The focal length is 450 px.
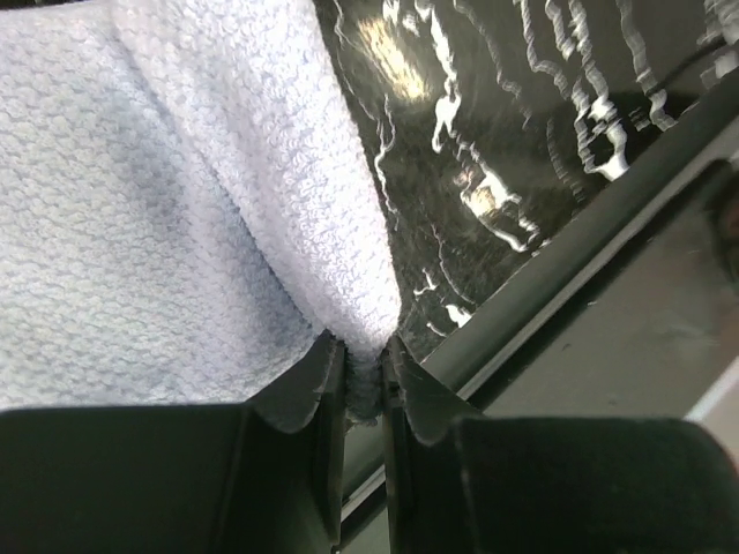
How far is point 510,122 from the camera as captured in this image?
0.617 feet

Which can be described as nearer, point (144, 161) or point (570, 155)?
point (144, 161)

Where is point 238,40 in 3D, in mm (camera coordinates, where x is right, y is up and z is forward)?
(-35, 63, 116)

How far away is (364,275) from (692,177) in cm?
21.8

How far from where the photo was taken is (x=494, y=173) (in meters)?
0.190

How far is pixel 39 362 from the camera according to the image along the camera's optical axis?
0.435 feet

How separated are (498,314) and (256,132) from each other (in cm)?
13.7

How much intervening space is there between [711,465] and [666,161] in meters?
0.248

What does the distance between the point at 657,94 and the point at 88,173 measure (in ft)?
0.799

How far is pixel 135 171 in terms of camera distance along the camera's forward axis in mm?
133

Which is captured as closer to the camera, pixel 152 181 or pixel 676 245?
pixel 152 181

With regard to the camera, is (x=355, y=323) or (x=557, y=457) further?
(x=355, y=323)

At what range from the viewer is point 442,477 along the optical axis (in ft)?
0.152

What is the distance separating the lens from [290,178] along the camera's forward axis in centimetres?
12.0

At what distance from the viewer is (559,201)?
20.7 cm

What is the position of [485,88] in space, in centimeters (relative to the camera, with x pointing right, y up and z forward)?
(4.6, 7.8, 18.0)

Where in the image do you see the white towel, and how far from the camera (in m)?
(185,219), 0.138 m

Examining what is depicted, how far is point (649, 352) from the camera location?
248 mm
